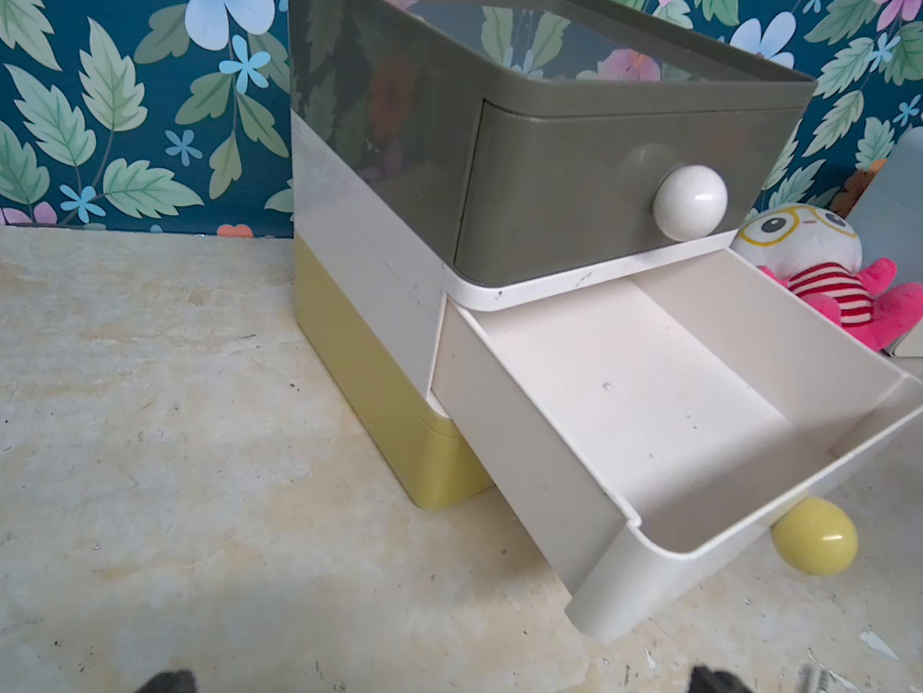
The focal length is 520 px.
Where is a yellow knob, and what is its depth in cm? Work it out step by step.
Location: (813, 532)
Edges: (788, 563), (846, 515)
Apparent size = sqrt((846 - 788)**2 + (563 - 515)**2) = 75 px
Physical size ~ 2.7 cm
Distance = focal length * physical size / apparent size = 520 * 2.7 / 75 = 18.7 cm
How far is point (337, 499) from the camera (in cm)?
30.5
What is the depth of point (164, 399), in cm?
33.4
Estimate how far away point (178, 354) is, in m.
0.365
